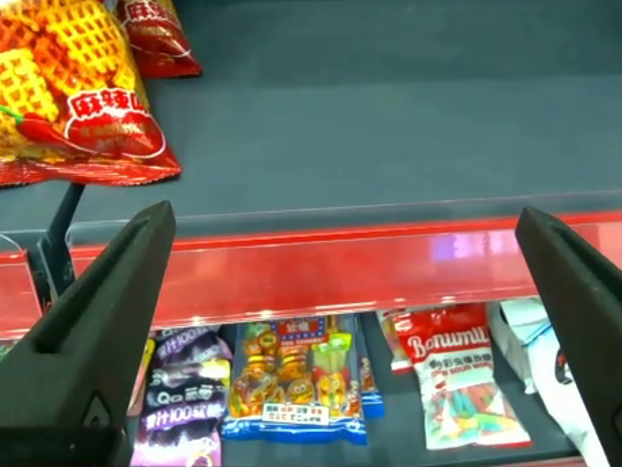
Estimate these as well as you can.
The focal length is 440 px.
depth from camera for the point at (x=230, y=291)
20 cm.
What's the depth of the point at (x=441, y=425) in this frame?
51 cm.
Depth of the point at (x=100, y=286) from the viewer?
9 cm.
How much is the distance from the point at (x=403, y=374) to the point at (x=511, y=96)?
39 cm.
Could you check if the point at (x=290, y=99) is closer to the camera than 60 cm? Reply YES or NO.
YES.
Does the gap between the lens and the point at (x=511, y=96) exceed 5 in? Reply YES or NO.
YES.
